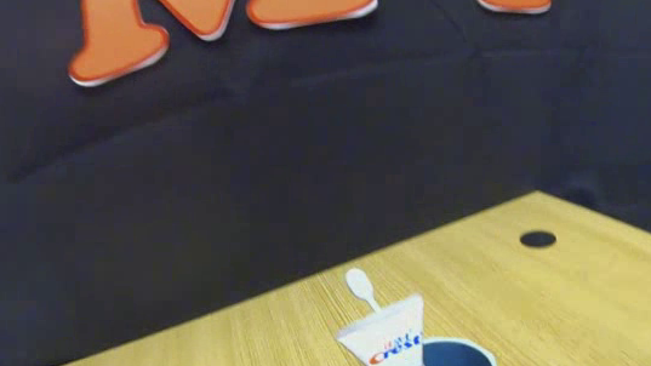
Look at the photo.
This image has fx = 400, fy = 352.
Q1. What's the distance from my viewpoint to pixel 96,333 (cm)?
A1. 47.5

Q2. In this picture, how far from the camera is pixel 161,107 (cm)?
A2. 41.9

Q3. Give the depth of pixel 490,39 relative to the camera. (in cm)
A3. 48.4

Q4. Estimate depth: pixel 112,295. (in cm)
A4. 47.1

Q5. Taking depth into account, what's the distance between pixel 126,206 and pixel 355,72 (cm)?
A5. 33.6

